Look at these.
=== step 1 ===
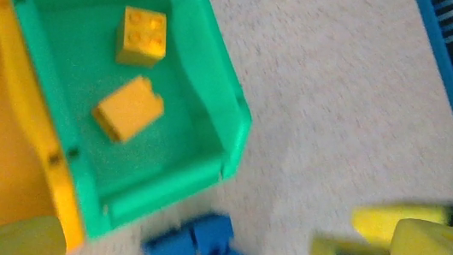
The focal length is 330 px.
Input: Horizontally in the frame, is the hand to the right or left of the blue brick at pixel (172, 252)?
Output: Right.
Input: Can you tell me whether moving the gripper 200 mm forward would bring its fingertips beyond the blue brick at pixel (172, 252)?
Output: Yes.
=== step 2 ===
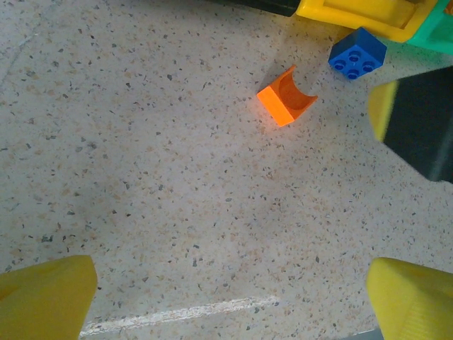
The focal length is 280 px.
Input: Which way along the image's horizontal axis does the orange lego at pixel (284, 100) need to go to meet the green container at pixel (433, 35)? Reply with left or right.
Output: Right.
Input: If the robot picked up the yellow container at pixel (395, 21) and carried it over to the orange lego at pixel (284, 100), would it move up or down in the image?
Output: Down.
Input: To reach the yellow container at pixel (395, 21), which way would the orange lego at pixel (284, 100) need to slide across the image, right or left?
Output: Right.
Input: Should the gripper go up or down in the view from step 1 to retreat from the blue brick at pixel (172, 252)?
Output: Up.
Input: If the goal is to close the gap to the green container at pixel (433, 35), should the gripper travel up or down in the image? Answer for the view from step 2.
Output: Up.
